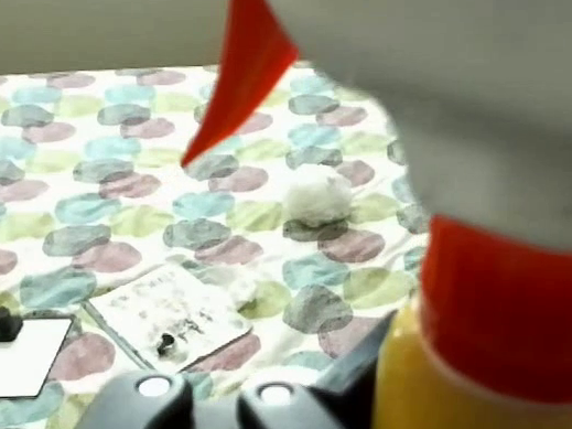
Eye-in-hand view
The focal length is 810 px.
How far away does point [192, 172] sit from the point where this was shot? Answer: 1883 millimetres
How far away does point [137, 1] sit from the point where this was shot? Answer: 2836 millimetres
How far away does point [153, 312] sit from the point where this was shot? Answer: 1463 millimetres
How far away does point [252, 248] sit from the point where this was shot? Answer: 1618 millimetres
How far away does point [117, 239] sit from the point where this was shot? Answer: 1669 millimetres
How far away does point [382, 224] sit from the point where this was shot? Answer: 1683 millimetres
